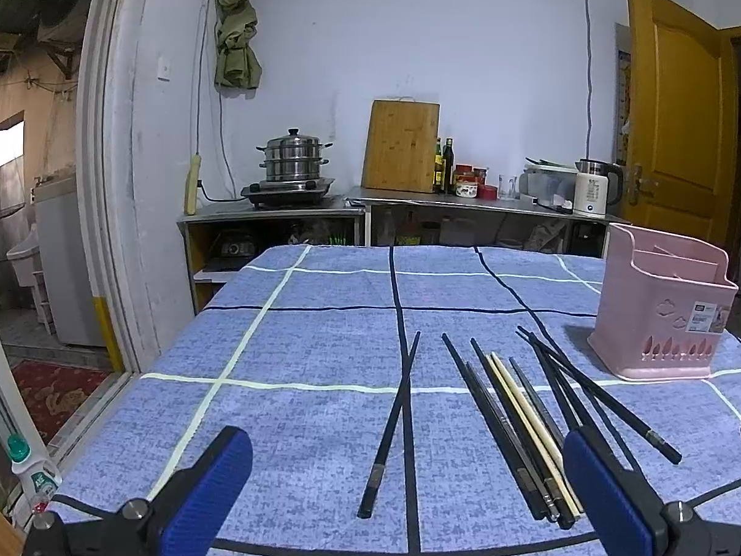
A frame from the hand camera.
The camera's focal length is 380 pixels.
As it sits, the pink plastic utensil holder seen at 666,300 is 0.123 m tall.
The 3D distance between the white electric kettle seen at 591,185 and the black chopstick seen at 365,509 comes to 1.488 m.
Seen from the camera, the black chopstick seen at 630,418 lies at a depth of 0.266 m.
